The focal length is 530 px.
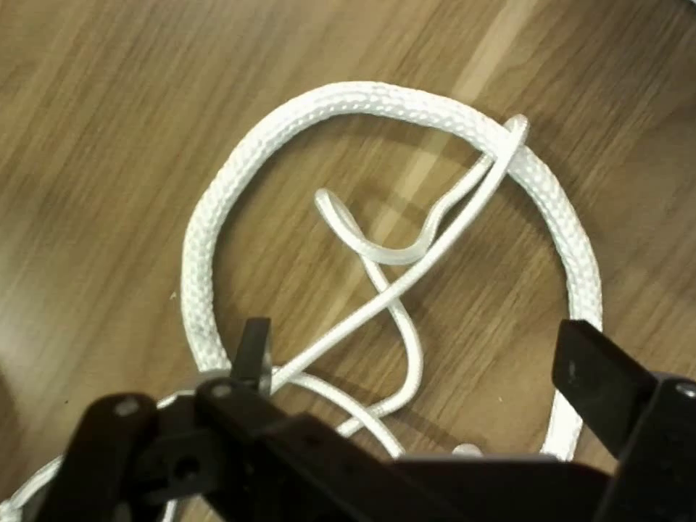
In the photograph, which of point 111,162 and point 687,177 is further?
point 687,177

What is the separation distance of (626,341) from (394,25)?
0.189 metres

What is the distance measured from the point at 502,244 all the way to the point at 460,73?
8.3 cm

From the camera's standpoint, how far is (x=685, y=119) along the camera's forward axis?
0.264 meters

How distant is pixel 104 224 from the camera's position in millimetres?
243

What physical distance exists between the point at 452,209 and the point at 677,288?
0.116 meters

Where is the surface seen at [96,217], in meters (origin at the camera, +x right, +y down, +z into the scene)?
(-0.118, -0.021, 0.243)

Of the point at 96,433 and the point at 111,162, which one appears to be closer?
the point at 96,433

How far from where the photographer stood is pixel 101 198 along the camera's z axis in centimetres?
24.3

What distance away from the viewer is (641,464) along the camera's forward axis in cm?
8.8

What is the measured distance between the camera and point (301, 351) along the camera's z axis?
25.6 centimetres

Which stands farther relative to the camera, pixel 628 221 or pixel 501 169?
pixel 628 221

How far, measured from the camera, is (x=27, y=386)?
0.245m

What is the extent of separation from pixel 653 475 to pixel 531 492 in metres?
0.018

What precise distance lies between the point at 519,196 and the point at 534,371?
8.6 cm

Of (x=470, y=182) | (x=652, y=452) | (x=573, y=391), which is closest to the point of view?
(x=652, y=452)

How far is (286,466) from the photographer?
8.6 cm

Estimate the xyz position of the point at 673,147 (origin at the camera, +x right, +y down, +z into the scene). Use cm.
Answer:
(15.5, -5.4, 26.5)

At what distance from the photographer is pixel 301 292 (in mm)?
254

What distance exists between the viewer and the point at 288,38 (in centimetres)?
24.6

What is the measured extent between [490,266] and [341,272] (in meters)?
0.072

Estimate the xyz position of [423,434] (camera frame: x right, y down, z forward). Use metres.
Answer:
(0.036, 0.085, 0.263)

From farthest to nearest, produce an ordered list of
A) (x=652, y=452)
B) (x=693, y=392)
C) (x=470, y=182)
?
(x=470, y=182), (x=693, y=392), (x=652, y=452)
